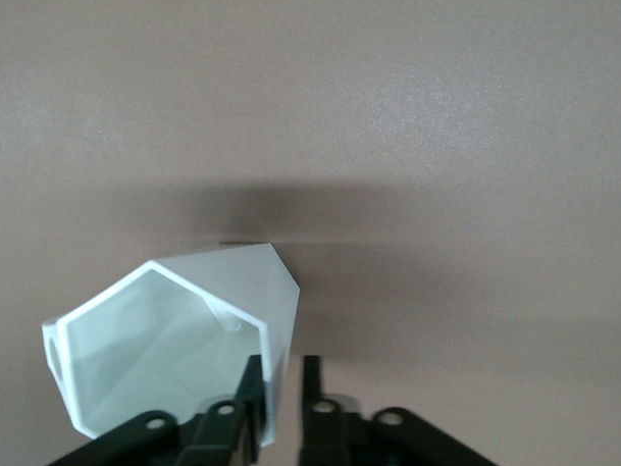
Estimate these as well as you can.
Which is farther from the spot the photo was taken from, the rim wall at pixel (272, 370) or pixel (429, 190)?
Pixel (429, 190)
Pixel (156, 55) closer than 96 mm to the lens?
Nope
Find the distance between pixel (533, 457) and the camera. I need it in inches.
9.0 in
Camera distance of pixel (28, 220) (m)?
0.247 m
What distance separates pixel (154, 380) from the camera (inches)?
6.7 in
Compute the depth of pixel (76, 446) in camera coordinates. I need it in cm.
27.3 cm
